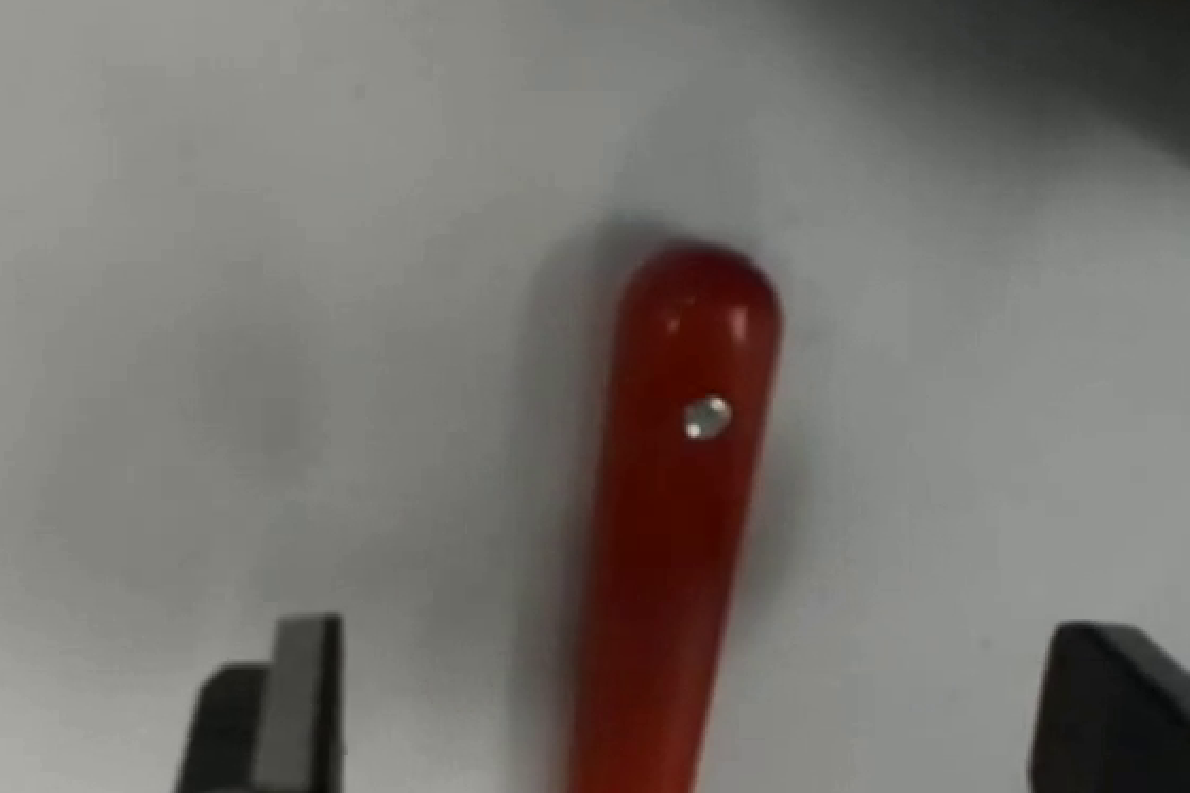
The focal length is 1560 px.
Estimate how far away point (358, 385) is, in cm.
16.9
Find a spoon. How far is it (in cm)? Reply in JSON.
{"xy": [666, 602], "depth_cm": 17.5}
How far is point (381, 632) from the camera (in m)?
0.179
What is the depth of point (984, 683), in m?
0.194
